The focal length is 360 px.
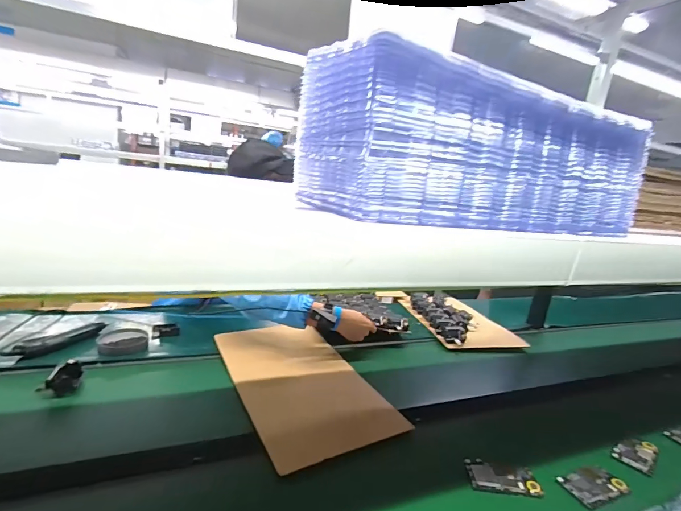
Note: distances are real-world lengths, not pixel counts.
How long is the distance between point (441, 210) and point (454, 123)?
3.07 inches

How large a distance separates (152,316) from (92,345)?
0.629 ft

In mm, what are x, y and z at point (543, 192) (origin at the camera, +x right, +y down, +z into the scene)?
(216, -68, 389)

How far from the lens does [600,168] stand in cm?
41.5

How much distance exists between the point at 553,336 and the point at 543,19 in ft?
4.365

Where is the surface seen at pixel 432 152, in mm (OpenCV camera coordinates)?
(81, -91, 322)

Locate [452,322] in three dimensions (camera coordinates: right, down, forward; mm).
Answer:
(377, 227, 1225)

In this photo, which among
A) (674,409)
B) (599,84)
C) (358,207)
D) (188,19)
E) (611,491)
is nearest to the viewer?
(358,207)

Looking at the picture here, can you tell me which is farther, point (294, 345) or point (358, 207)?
point (294, 345)

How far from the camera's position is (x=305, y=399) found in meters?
0.878

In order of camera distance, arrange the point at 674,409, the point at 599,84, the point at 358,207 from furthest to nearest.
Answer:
the point at 599,84, the point at 674,409, the point at 358,207

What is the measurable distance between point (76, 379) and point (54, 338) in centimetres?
16.5

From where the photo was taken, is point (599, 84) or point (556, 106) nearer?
point (556, 106)

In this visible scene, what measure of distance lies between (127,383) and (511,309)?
55.62 inches

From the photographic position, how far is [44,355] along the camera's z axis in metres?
0.852

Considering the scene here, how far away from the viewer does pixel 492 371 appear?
3.692 feet

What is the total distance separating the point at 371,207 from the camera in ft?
1.024

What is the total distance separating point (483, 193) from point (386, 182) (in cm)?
11.0

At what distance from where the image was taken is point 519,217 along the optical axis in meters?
0.381

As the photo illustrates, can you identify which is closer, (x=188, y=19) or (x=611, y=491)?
(x=611, y=491)

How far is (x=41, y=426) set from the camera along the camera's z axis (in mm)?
717

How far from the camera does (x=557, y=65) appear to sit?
1336mm

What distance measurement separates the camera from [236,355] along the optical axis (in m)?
0.944
